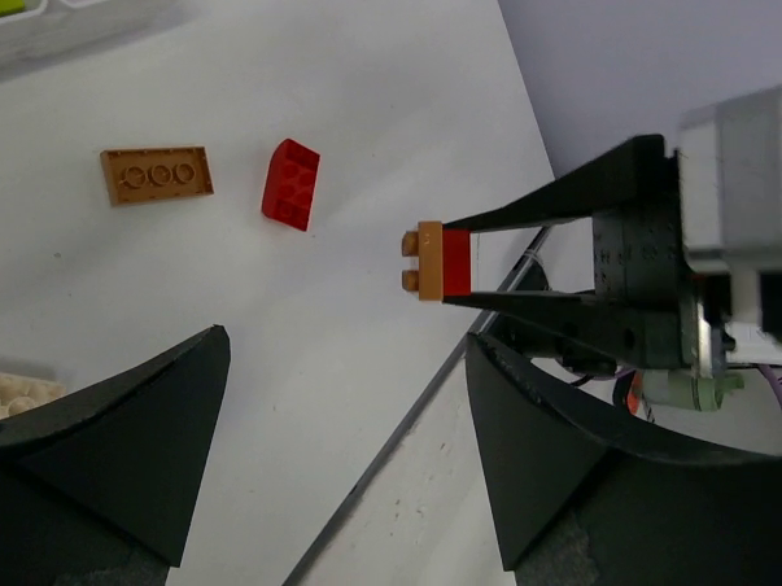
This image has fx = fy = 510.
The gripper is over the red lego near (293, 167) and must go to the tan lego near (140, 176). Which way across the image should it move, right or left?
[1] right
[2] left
[2]

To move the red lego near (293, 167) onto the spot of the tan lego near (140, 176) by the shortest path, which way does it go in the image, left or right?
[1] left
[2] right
[1]

